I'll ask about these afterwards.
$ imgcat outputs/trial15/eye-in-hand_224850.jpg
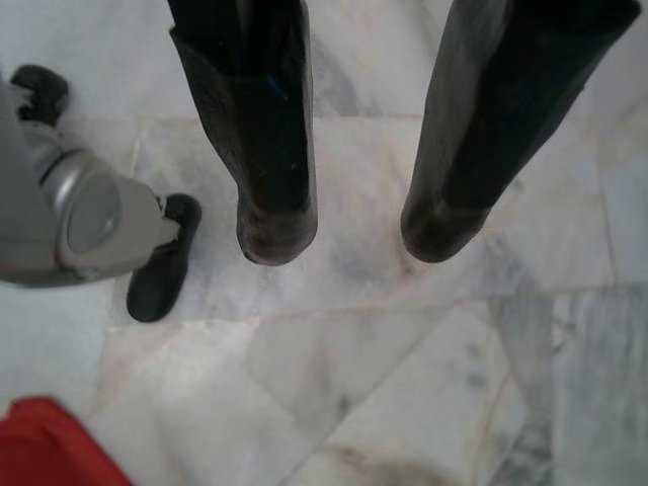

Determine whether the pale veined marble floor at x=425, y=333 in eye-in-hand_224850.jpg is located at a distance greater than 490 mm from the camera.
yes
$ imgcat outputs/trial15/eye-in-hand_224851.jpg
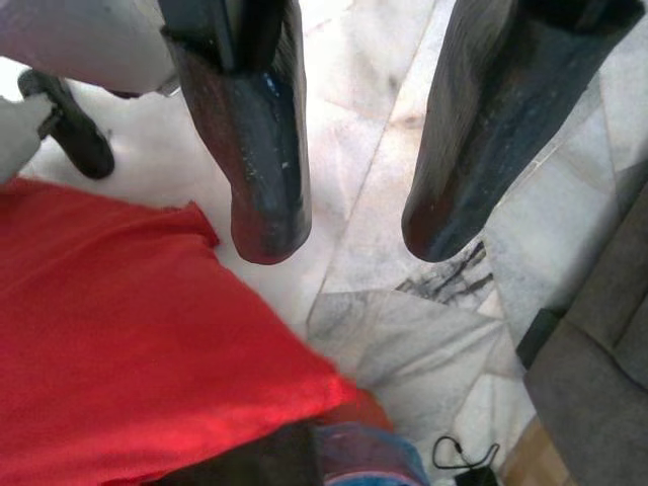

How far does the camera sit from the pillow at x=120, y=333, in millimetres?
About 323 mm.
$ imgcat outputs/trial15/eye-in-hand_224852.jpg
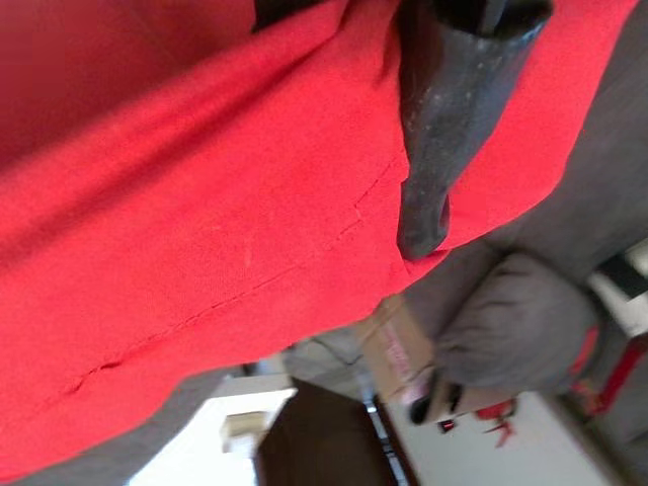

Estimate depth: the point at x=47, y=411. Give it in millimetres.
Around 81 mm.
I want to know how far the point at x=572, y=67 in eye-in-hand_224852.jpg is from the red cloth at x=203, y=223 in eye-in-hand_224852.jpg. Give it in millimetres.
About 69 mm, straight-line.
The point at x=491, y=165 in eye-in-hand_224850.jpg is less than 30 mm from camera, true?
no
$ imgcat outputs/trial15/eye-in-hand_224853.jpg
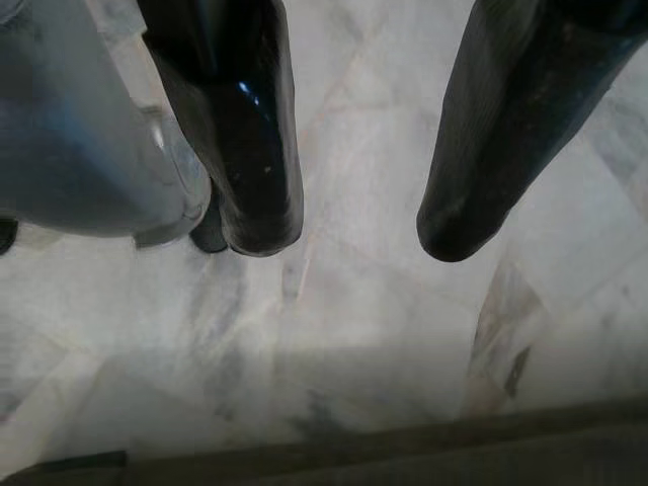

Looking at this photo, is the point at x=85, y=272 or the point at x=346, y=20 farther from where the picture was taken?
The point at x=346, y=20, by depth.
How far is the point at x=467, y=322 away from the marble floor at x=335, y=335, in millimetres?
It's about 234 mm.
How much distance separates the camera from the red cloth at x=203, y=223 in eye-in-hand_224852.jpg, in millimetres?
It's roughly 63 mm from the lens.
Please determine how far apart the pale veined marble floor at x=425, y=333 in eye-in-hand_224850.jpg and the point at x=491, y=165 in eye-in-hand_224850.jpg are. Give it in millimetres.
My estimate is 604 mm.
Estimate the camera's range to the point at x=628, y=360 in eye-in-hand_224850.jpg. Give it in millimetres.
About 688 mm from the camera.
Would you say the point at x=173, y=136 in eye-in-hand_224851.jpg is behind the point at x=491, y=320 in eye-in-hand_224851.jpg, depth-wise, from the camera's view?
no
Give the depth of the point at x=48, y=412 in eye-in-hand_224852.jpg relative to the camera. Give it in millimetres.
I'd estimate 81 mm.
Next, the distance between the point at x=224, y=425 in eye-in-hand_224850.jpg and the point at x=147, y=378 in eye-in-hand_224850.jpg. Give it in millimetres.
They're about 130 mm apart.
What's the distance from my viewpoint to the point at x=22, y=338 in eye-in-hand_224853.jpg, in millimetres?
I'd say 552 mm.
